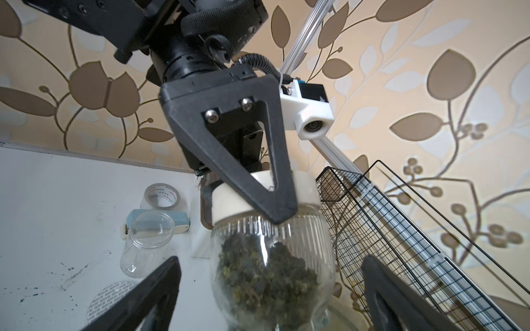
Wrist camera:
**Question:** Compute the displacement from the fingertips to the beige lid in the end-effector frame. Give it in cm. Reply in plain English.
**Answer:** Your fingertips get to the beige lid if you move the hand 2.4cm to the left, 1.9cm up and 2.3cm forward.

